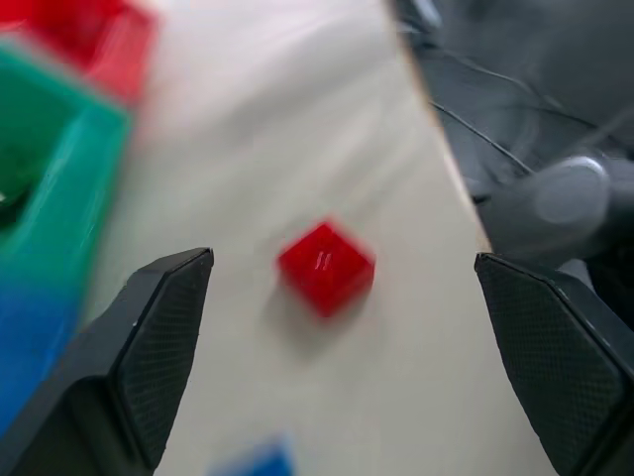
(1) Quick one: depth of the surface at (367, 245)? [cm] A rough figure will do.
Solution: 20 centimetres
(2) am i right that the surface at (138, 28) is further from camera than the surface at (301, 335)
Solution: Yep
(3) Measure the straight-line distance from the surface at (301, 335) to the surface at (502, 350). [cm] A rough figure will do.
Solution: 10 centimetres
